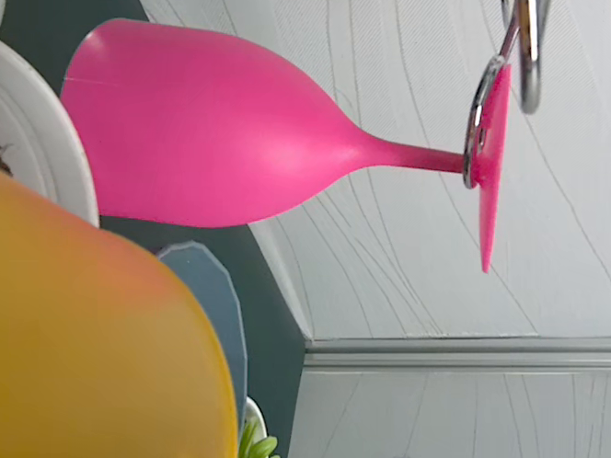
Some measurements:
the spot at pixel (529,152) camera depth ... 0.575 m
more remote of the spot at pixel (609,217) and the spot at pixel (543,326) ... the spot at pixel (543,326)
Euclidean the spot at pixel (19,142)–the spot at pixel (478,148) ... 0.173 m
